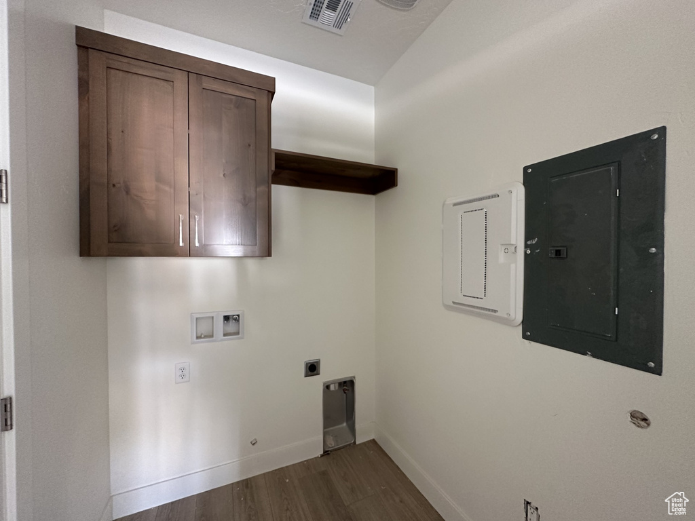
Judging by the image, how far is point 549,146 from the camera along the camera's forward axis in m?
1.01

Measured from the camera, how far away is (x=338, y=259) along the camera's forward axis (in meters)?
2.07

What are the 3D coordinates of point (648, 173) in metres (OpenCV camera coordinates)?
(0.86, -0.25, 0.77)

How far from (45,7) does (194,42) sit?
780 mm

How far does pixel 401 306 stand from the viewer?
189 centimetres

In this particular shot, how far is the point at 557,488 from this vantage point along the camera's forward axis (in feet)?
3.27

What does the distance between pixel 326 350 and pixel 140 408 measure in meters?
1.15

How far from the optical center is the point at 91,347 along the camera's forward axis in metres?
1.33

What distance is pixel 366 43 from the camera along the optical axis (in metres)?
1.70

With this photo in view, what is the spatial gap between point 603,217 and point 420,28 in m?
1.49

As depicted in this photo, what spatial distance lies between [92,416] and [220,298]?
0.79m

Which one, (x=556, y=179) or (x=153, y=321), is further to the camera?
(x=153, y=321)

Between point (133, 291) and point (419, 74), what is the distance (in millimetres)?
2132

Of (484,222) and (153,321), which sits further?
(153,321)

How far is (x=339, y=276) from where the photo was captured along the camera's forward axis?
2.07 m

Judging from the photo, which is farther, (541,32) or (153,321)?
(153,321)

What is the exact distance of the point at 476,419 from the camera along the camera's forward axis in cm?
133

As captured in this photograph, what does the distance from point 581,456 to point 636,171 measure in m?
0.94

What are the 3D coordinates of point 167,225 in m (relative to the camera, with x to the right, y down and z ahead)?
(-0.87, -0.17, 1.31)

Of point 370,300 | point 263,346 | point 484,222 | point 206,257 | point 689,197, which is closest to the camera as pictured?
point 689,197

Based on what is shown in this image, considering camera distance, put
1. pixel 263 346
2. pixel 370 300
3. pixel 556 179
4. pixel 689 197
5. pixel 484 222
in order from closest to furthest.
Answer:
pixel 689 197, pixel 556 179, pixel 484 222, pixel 263 346, pixel 370 300

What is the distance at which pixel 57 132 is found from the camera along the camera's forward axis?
106cm

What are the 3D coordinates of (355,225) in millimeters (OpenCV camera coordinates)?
(61, -273, 2117)
